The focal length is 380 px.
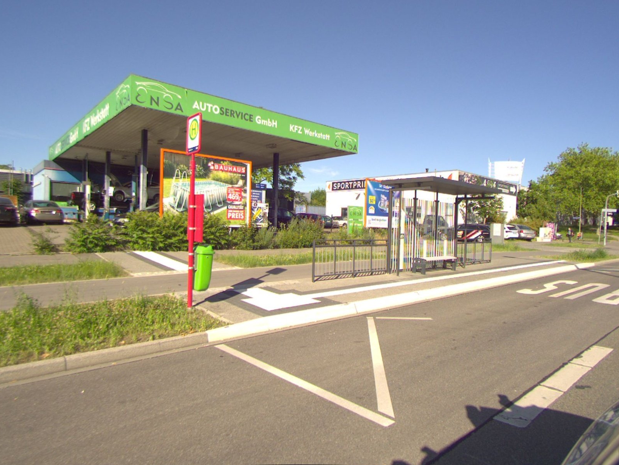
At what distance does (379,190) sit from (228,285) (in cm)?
1588

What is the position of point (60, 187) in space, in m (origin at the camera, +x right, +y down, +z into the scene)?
(-18.51, -3.19, 28.07)

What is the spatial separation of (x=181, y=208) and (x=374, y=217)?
11717 millimetres

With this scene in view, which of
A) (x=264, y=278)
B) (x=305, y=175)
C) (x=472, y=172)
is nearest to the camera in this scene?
(x=264, y=278)

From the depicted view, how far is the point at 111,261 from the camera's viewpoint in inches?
368

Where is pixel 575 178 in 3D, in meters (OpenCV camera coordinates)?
(48.34, -9.48, 70.86)

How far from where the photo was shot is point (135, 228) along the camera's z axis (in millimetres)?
13154

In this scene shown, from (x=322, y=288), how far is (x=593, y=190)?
75.4 meters

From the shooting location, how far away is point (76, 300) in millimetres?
6296

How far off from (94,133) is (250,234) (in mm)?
10976

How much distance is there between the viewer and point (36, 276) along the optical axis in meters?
7.96

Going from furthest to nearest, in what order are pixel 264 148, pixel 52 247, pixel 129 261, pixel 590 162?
pixel 590 162, pixel 264 148, pixel 52 247, pixel 129 261

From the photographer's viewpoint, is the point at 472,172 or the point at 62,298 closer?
the point at 62,298

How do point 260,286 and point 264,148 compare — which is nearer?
point 260,286

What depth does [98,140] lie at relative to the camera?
2114 centimetres

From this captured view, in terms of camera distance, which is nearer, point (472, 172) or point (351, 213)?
point (351, 213)

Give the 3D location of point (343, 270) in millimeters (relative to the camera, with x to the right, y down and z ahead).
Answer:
(874, 947, 9941)

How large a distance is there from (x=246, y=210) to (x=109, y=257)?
616cm

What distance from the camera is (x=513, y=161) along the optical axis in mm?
78961

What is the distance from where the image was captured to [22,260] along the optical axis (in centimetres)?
989

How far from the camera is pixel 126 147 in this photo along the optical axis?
75.1ft

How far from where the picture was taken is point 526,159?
263ft

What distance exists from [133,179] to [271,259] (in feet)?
43.3
